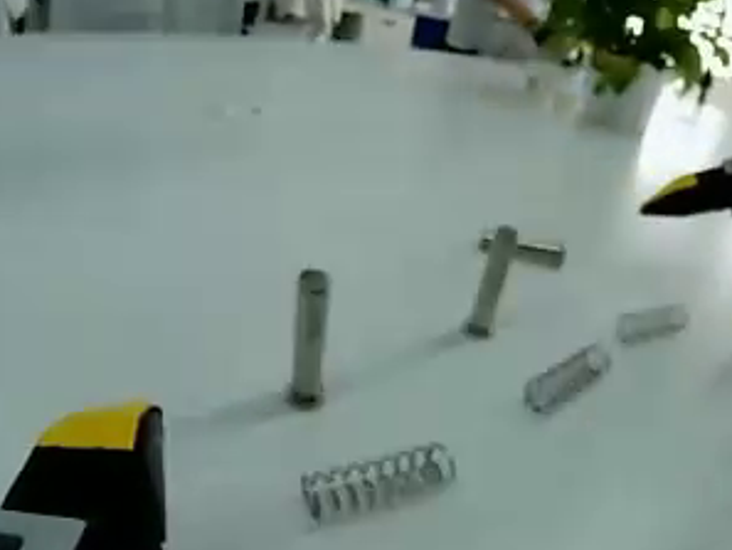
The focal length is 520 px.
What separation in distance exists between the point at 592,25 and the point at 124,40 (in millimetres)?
887

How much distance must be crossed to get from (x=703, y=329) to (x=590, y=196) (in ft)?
0.77

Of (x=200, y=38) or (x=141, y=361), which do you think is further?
(x=200, y=38)

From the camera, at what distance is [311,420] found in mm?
201

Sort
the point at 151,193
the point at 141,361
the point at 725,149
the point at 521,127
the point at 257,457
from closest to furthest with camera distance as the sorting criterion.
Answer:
the point at 257,457
the point at 141,361
the point at 151,193
the point at 521,127
the point at 725,149

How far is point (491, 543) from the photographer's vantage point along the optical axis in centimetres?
15.8

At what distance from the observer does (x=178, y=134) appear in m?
0.46

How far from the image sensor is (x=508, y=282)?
0.31 metres

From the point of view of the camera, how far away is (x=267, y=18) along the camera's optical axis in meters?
2.60

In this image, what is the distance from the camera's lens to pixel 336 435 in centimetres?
19.6

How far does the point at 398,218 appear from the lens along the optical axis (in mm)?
374

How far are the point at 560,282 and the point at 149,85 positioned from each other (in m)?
0.55

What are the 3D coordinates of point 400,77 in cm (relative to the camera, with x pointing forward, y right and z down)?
(91.4, 5.7, -36.1)

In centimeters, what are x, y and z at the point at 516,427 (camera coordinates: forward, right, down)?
(20.8, 6.0, 6.6)

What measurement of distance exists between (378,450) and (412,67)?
38.95 inches

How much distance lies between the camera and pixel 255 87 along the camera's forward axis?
0.66 m

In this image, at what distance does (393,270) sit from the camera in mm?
310

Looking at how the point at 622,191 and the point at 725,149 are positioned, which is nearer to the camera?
the point at 622,191

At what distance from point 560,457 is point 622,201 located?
0.37 meters

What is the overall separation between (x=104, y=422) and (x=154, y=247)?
21.1 cm

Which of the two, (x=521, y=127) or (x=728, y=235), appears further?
(x=521, y=127)

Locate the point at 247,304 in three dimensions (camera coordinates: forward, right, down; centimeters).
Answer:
(26.0, -6.0, 1.6)

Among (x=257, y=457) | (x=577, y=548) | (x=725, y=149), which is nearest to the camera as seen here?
(x=577, y=548)
